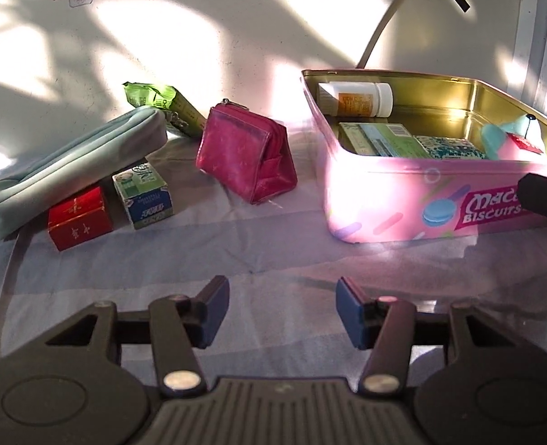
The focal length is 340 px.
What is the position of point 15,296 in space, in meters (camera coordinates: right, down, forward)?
(-0.207, 0.062, 0.209)

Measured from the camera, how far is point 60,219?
0.250m

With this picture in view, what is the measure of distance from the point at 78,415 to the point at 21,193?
0.278 m

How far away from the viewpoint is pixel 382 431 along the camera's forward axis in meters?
0.048

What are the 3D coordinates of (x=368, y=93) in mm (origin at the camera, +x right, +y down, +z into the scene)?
(132, -180, 435)

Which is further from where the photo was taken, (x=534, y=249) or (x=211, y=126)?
(x=211, y=126)

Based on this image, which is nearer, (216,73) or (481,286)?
(481,286)

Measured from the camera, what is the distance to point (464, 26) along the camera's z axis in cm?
44.9

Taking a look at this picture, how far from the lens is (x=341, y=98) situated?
1.435ft

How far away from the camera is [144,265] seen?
0.240 meters

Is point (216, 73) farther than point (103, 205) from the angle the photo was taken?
Yes

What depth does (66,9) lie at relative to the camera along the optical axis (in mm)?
323

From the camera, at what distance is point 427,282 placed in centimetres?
21.7

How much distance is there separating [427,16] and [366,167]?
0.410 meters

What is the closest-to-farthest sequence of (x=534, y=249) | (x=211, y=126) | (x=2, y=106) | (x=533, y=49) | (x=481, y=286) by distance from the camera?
(x=481, y=286), (x=534, y=249), (x=211, y=126), (x=2, y=106), (x=533, y=49)

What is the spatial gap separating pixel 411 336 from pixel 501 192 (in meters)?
0.213

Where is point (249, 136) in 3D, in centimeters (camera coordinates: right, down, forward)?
(-2.1, -7.3, 28.0)

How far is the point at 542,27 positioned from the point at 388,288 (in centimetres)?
64.1

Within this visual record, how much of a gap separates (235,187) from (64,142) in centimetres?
33.6

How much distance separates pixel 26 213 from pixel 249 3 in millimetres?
370

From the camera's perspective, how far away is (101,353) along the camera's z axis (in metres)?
0.069

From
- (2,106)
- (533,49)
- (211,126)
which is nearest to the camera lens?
(211,126)

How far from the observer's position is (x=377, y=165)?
212mm
